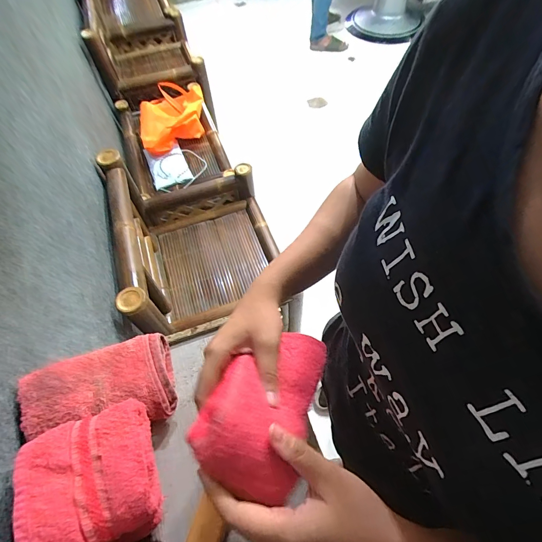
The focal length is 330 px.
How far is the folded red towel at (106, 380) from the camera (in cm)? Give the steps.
Edge pixels: (16, 396), (173, 372)
Real size: about 20.9 cm
Apparent size = sqrt((173 - 16)^2 + (396 - 372)^2) = 159 px
Distance = focal length * real size / apparent size = 330 * 20.9 / 159 = 43.4 cm
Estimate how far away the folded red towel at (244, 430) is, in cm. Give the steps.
Edge pixels: (284, 332), (245, 501)
Real size: about 14.4 cm
Apparent size = sqrt((284 - 245)^2 + (501 - 332)^2) = 173 px
Distance = focal length * real size / apparent size = 330 * 14.4 / 173 = 27.5 cm
